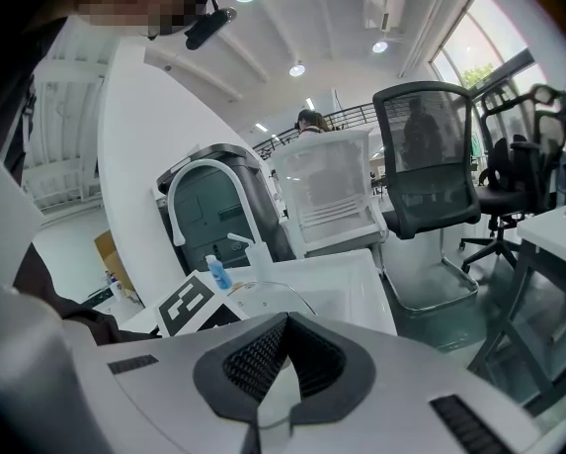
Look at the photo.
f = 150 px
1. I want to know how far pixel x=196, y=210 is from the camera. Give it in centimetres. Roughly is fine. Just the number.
70
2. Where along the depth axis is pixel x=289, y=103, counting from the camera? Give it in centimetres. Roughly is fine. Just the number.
472
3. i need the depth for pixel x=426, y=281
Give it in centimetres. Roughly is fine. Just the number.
67
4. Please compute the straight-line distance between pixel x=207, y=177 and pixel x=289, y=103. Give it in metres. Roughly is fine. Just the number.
5.97
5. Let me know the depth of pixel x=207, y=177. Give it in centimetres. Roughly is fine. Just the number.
67
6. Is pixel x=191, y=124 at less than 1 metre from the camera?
no
